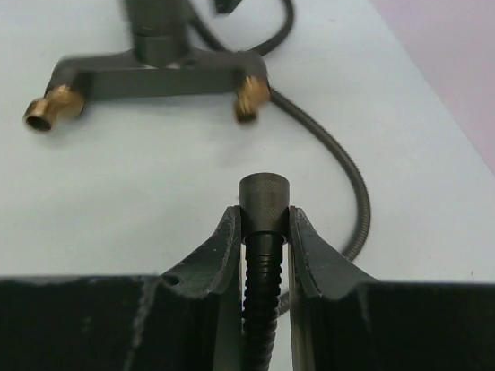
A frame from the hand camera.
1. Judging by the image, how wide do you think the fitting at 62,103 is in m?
0.021
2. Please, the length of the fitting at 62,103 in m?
0.041
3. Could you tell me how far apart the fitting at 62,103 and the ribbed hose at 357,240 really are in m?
0.284
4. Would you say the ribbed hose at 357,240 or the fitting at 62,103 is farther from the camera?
ribbed hose
